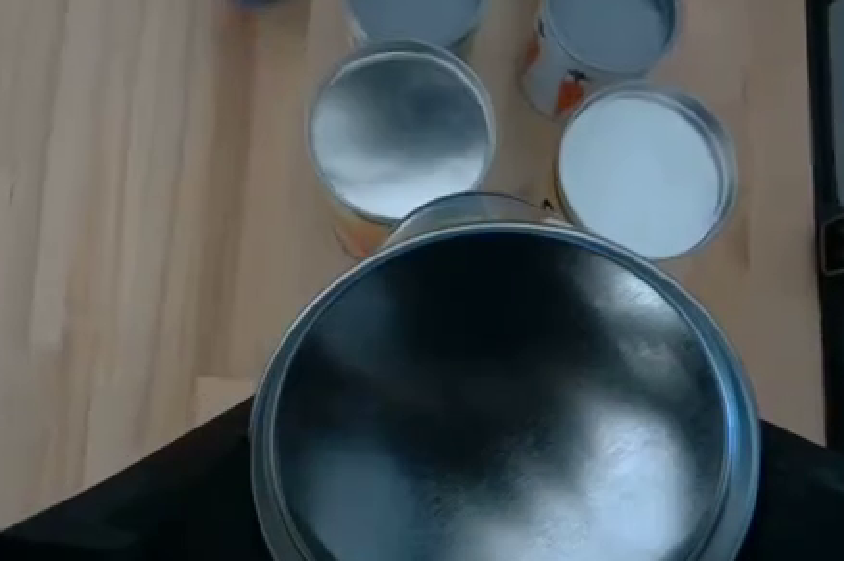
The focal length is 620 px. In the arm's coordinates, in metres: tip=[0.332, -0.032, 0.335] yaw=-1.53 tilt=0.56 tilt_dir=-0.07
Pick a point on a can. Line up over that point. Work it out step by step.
Can: pixel (502, 437)
Spot straight below the gripper: (496, 425)
Error right in the picture ~ -0.003 m
Error up in the picture ~ -0.003 m
Picture right, in the arm's axes = (cos(yaw), sin(yaw)) = (cos(-1.53), sin(-1.53)) = (0.041, -0.999)
Picture up, in the arm's axes = (-sin(yaw), cos(yaw)) = (0.999, 0.041)
Move = error right * picture right + error up * picture up = -0.003 * (0.041, -0.999) + (-0.003) * (0.999, 0.041) = (-0.003, 0.003) m
Goal = tip + move = (0.332, -0.032) + (-0.003, 0.003) = (0.329, -0.029) m
Distance to move = sqrt((-0.003)**2 + 0.003**2) = 0.004 m
Lined up to begin with (within 0.02 m)? 0.004 < 0.02, so yes
